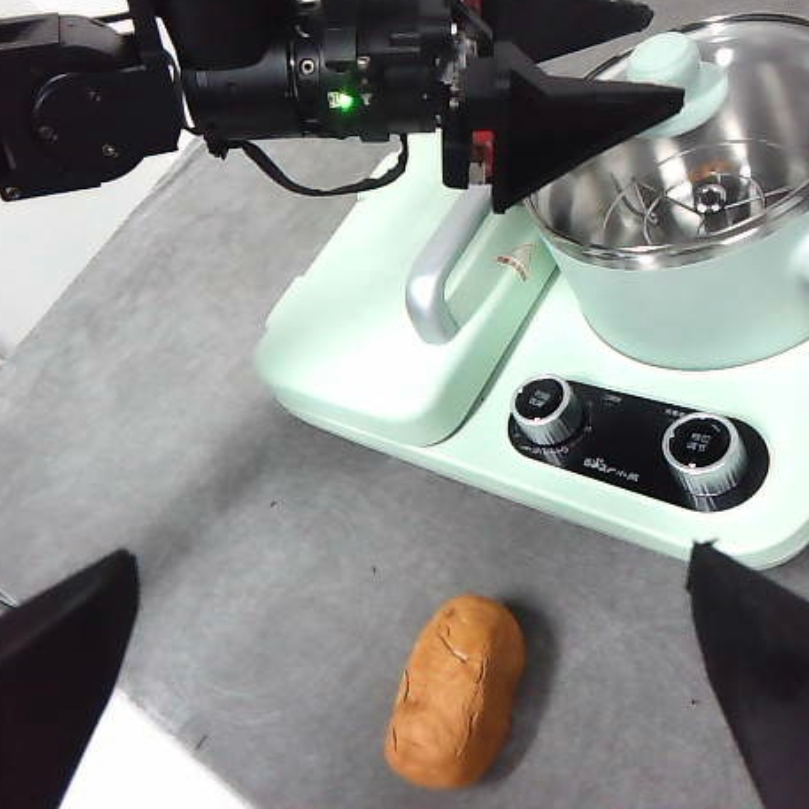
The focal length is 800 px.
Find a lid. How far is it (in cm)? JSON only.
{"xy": [700, 119], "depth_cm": 34.6}
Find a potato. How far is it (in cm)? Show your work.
Pixel: (454, 691)
Edge pixels: (402, 678), (513, 707)
Size in pixels = √((513 − 402)² + (707 − 678)²) = 115 px
True size ≈ 5.7 cm
Distance from the camera = focal length × true size ÷ size in pixels = 800 × 5.7 ÷ 115 = 39.7 cm
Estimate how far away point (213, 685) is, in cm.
49.8
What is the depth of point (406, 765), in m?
0.370
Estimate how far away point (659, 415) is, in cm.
39.1
